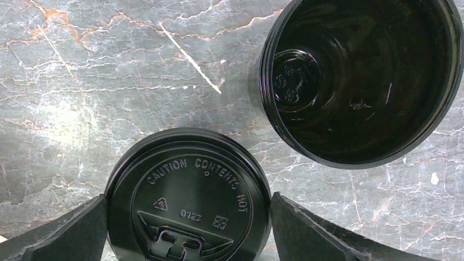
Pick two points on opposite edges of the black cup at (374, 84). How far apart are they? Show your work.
True size ≈ 12.9 cm
Edges: (250, 84), (458, 84)
Size in the image = 458 − 250 = 208 px
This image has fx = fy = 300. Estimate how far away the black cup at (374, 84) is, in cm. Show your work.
Distance from the camera = focal length × true size / size in the image = 300 × 12.9 / 208 = 18.6 cm
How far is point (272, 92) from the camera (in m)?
0.134
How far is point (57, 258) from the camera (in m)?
0.095
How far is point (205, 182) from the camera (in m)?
0.147
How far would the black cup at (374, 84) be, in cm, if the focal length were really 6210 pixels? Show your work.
Distance from the camera = focal length × true size / size in the image = 6210 × 12.9 / 208 = 385.1 cm
